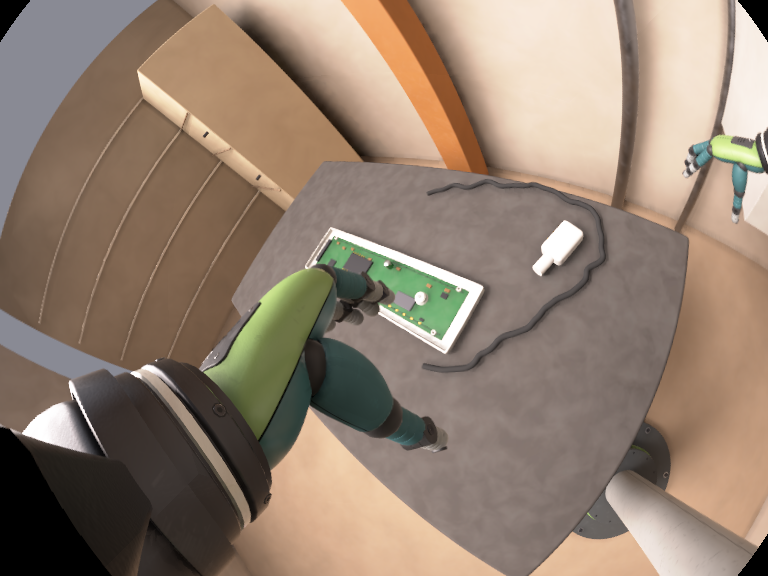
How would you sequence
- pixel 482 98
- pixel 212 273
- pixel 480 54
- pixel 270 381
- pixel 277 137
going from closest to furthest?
pixel 270 381 → pixel 480 54 → pixel 482 98 → pixel 277 137 → pixel 212 273

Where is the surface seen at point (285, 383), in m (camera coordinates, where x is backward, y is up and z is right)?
(-0.077, -0.029, -0.030)

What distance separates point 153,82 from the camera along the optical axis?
882mm

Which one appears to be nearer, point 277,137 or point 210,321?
point 277,137

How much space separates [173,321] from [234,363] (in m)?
2.93

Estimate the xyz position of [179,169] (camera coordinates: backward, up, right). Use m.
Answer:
(-1.748, 1.017, -1.756)

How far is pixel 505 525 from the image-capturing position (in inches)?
13.98

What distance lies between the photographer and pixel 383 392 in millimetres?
108

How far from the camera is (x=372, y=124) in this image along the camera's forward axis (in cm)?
190.0

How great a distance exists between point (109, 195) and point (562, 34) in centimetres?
304.2

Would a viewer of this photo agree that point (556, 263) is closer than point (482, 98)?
Yes

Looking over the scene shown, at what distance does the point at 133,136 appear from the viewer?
4.328 feet

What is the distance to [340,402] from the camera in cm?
9.5

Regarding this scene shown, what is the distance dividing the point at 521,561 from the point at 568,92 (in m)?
1.57

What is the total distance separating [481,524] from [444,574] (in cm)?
100.0

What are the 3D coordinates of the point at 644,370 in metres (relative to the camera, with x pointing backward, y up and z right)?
(-0.341, -0.158, 0.499)

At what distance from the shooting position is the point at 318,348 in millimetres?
98

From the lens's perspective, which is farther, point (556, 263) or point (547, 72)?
point (547, 72)

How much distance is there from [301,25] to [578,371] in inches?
83.50

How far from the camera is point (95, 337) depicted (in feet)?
5.03

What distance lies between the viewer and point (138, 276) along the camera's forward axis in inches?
69.86

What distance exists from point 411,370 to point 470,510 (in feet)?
1.13

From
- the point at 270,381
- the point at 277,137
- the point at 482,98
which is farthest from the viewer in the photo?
the point at 277,137
